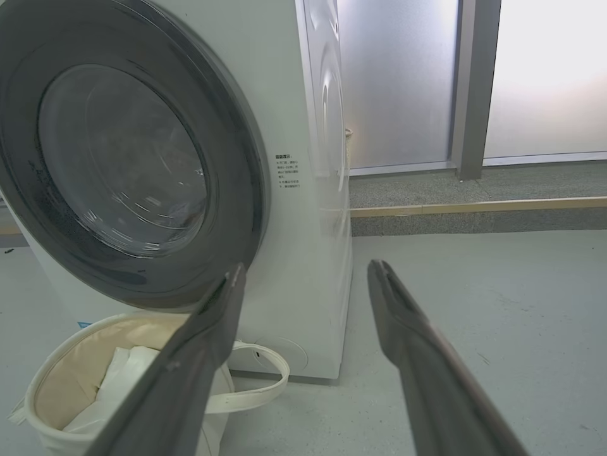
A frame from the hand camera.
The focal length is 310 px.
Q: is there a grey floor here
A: Yes
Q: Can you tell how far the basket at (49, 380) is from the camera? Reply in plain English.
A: Roughly 513 millimeters from the viewpoint.
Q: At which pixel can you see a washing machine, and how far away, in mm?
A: (308, 95), 402 millimeters
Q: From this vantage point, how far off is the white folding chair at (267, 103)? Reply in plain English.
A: This image doesn't seem to have a white folding chair in it.
